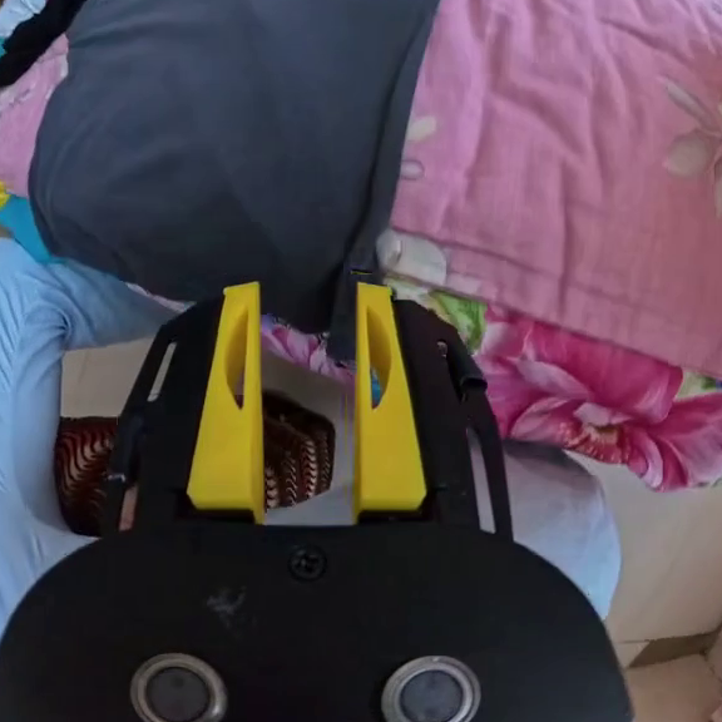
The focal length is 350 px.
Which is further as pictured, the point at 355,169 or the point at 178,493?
the point at 355,169

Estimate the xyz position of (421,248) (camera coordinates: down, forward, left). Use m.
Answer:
(-0.054, 0.166, -0.031)

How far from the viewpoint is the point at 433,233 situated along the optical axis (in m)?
0.161

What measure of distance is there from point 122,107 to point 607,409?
1.333 feet

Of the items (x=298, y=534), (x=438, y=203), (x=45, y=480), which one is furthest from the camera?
(x=45, y=480)

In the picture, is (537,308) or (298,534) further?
(537,308)

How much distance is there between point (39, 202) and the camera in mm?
227

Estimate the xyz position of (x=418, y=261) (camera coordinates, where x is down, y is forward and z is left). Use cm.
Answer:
(-4.8, 16.8, -2.9)

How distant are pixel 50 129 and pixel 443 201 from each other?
387mm

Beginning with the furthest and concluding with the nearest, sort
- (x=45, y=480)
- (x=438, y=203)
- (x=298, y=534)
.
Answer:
(x=45, y=480)
(x=438, y=203)
(x=298, y=534)

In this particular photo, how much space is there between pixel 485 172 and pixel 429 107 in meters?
0.047

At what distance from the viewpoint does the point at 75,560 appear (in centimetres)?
4.3

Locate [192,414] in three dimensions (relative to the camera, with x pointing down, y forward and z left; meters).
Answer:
(0.013, 0.073, 0.037)

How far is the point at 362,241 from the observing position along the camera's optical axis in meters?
0.169

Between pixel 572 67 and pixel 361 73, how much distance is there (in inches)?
4.86

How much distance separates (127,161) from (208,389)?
0.234 meters

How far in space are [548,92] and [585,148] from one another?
3.7 cm

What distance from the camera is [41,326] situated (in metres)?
0.283

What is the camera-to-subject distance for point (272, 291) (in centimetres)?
20.5

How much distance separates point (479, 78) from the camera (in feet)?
0.470

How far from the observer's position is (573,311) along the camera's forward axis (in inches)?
6.04

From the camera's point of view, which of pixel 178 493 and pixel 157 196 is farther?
pixel 157 196

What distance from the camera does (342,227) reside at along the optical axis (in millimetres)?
174
